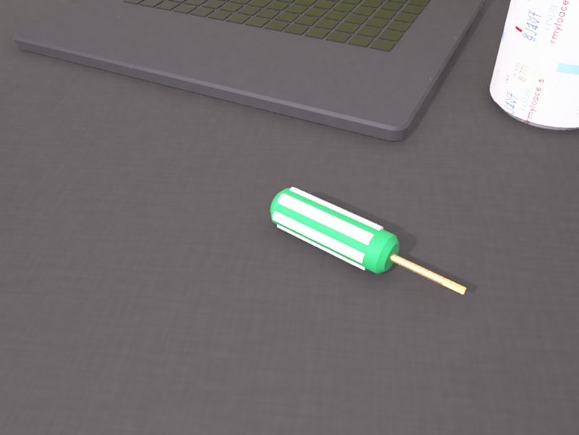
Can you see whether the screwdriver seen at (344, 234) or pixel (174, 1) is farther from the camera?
pixel (174, 1)
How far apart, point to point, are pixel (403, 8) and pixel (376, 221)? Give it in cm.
26.7 centimetres
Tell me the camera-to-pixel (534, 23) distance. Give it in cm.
32.1 centimetres
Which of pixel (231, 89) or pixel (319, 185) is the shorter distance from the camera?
pixel (319, 185)
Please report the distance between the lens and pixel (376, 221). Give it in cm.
29.8 centimetres
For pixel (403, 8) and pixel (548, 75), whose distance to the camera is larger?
pixel (403, 8)
